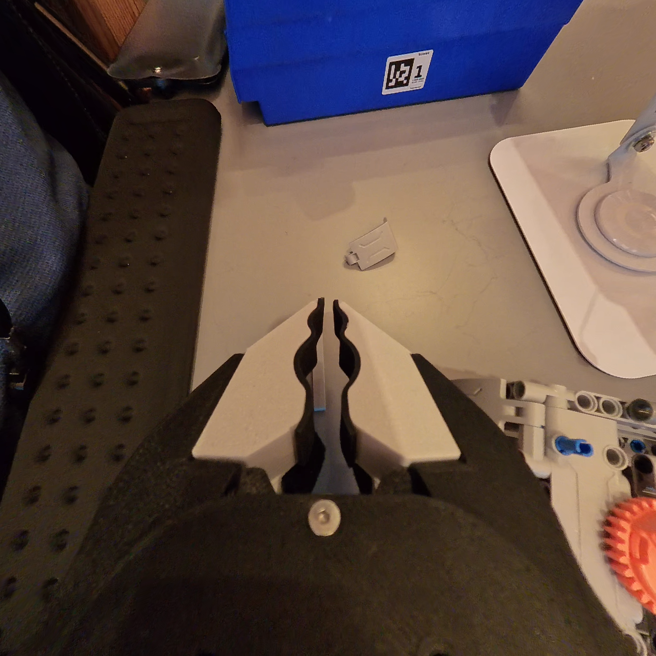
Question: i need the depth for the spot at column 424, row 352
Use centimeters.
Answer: 20.1

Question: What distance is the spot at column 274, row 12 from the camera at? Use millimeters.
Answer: 190

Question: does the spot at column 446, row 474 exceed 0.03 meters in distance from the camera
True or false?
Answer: True

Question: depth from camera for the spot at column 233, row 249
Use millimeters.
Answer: 231

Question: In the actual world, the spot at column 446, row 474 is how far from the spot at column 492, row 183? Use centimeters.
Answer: 27.5

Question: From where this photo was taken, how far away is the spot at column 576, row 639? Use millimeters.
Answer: 38

